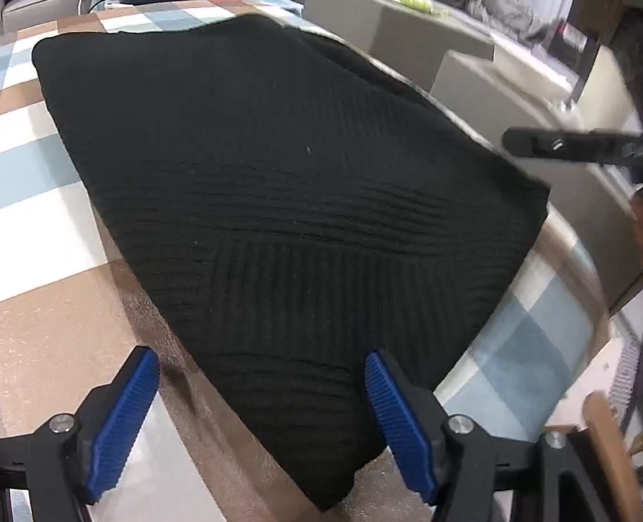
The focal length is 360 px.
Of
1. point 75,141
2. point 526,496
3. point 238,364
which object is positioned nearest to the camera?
point 526,496

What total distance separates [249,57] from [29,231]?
0.256 metres

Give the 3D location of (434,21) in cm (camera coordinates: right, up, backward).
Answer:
(33.7, 63.9, -78.5)

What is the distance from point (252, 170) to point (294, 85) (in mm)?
137

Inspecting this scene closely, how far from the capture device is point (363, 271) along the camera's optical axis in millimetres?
187

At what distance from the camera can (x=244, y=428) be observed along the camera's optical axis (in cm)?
13.1

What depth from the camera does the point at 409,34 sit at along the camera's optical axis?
782 millimetres

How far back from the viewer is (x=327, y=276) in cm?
17.8

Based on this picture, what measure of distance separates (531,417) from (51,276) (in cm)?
28.2

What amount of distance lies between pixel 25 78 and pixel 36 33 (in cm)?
23.9

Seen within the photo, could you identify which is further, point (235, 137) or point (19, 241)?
point (235, 137)

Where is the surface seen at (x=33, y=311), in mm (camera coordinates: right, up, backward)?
(-138, -25, -132)

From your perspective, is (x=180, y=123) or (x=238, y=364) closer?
(x=238, y=364)

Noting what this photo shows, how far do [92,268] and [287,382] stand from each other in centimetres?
11.3

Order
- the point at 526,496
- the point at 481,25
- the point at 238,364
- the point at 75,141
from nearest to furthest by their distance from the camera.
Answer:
the point at 526,496 → the point at 238,364 → the point at 75,141 → the point at 481,25

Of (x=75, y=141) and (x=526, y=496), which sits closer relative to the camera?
(x=526, y=496)

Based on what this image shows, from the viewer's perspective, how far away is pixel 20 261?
0.476ft

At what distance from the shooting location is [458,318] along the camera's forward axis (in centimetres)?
18.8

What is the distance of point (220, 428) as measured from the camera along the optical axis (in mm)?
128

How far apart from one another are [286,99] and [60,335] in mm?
240

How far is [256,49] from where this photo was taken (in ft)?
1.044

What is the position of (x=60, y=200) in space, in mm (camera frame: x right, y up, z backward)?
(-158, 39, -176)

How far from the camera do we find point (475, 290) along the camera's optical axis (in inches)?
8.02
